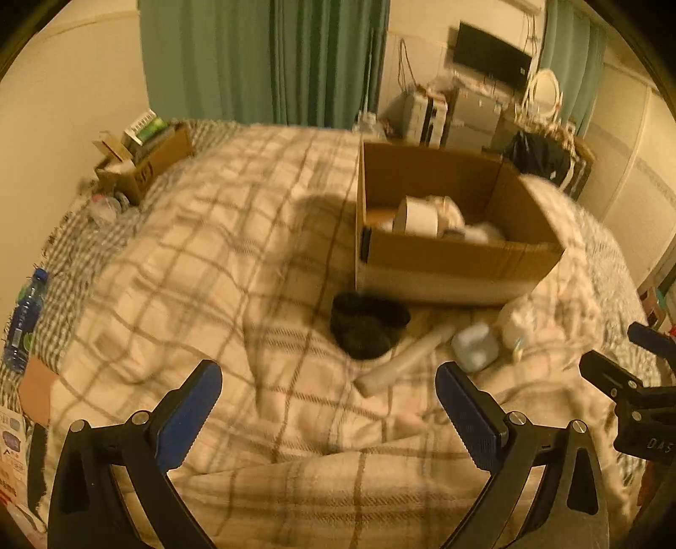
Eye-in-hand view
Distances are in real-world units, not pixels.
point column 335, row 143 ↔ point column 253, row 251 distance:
30 cm
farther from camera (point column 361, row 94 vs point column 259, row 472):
point column 361, row 94
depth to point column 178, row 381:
19 cm
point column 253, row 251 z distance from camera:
30 cm
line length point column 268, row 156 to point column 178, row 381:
39 cm
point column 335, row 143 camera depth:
45 cm
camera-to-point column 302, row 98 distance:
185 cm
